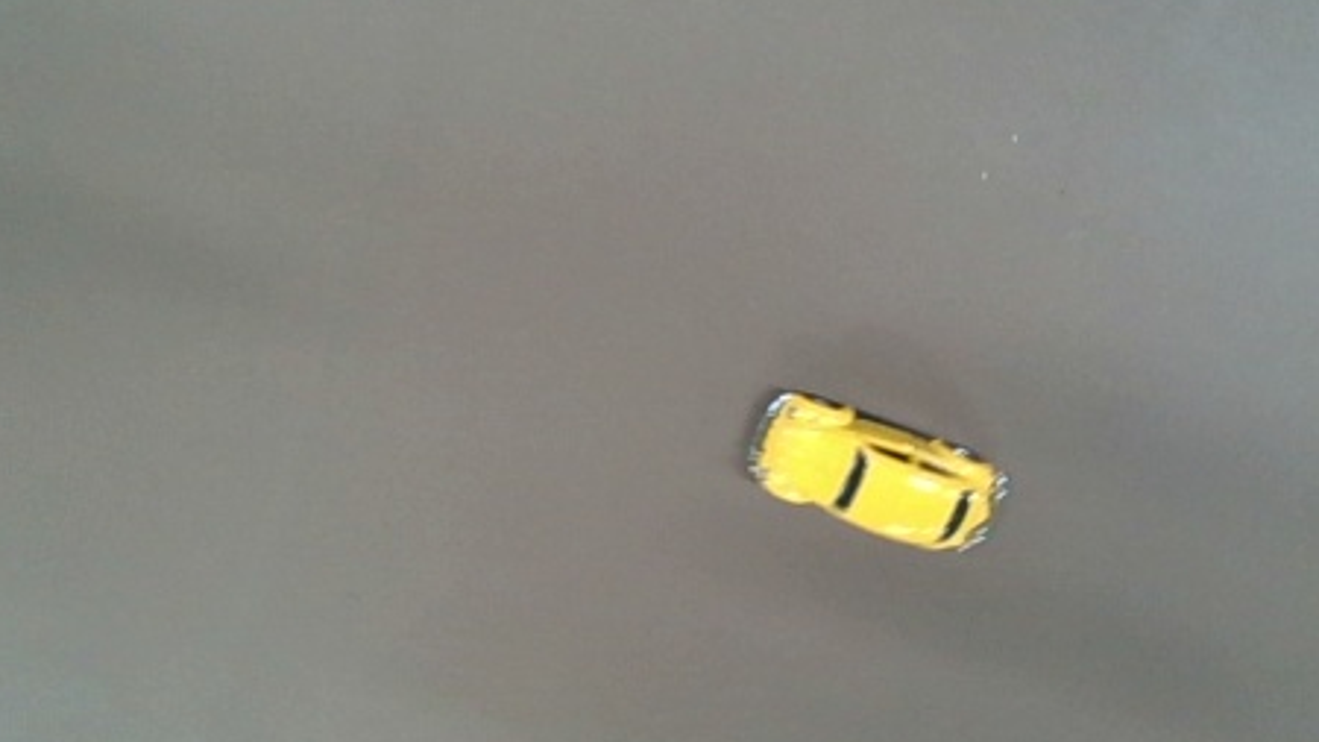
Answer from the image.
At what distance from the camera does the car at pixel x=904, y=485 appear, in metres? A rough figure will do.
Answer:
0.49 metres
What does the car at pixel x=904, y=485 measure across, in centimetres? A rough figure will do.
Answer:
5 centimetres
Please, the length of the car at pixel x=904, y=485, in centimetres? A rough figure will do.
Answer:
12 centimetres
